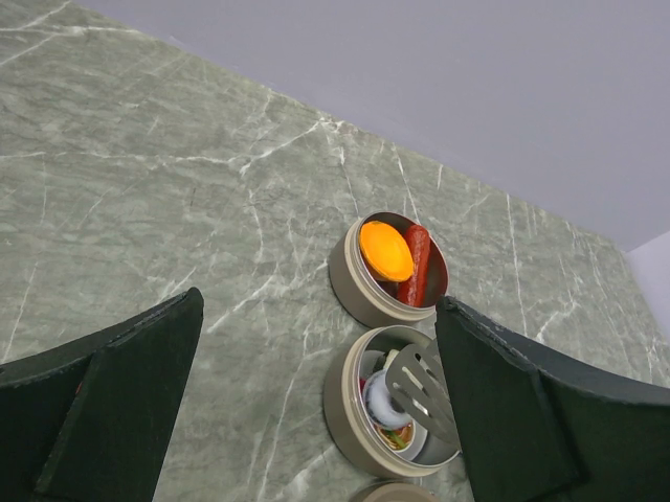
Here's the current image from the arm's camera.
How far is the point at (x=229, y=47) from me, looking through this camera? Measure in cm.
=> 48.2cm
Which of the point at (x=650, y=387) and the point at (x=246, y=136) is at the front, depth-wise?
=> the point at (x=650, y=387)
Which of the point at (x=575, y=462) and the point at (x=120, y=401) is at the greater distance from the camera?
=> the point at (x=120, y=401)
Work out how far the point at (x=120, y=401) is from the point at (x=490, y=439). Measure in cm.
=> 8.7cm
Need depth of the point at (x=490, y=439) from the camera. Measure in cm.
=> 9.6cm
